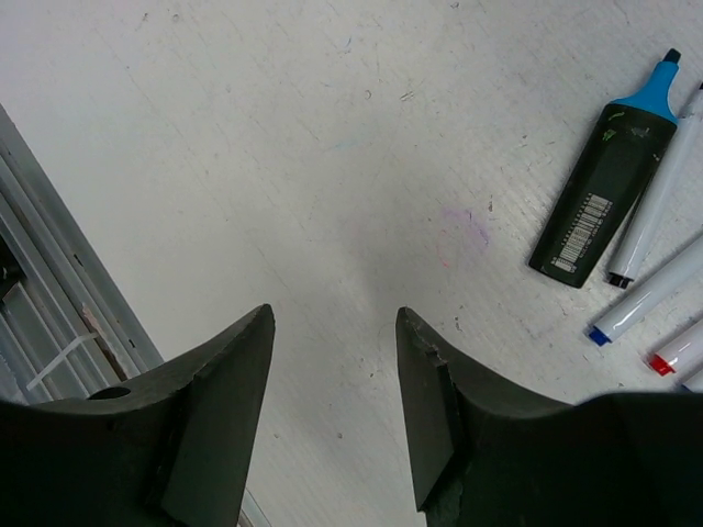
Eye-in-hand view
Question: Need to know the nearer one: the surface at [241, 325] or the surface at [514, 368].
[1] the surface at [514, 368] [2] the surface at [241, 325]
Answer: [2]

Question: Looking at this photo, what's the depth of the surface at [472, 189]?
[1] 73 centimeters [2] 38 centimeters [3] 10 centimeters [4] 20 centimeters
Answer: [4]

Question: Depth reading at the surface at [374, 334]?
[1] 45 centimeters [2] 11 centimeters [3] 22 centimeters [4] 5 centimeters
Answer: [3]

Question: Along the viewing direction, how far away is the surface at [517, 27]?
[1] 35 centimeters [2] 6 centimeters [3] 19 centimeters [4] 10 centimeters
Answer: [3]

Question: Need depth of the surface at [59, 216] from the camera.
[1] 80 centimeters [2] 28 centimeters [3] 17 centimeters [4] 47 centimeters
Answer: [2]

Question: Give me the range from the camera to the surface at [466, 358].
[1] 3 centimeters [2] 10 centimeters [3] 18 centimeters [4] 6 centimeters
Answer: [2]

